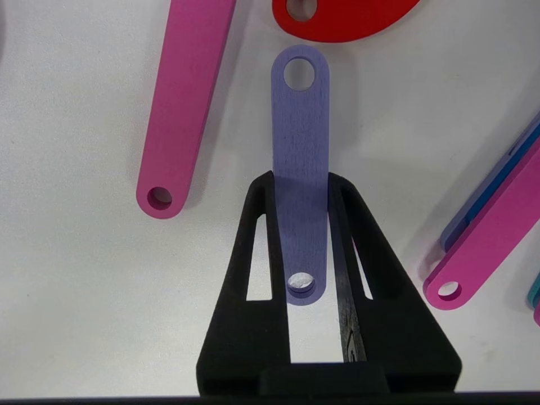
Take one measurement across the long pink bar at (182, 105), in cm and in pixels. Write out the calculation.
Real size ≈ 1.8 cm
Endpoints: (153, 98), (207, 112)
Size in pixels = sqrt((207 - 153)^2 + (112 - 98)^2) = 56 px
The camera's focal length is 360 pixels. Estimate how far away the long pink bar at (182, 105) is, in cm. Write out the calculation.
Distance = focal length * real size / size in pixels = 360 * 1.8 / 56 = 11.6 cm
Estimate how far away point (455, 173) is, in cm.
13.7
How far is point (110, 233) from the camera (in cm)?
14.4
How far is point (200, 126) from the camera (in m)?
0.122
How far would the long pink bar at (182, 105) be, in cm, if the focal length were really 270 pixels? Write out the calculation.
Distance = focal length * real size / size in pixels = 270 * 1.8 / 56 = 8.7 cm
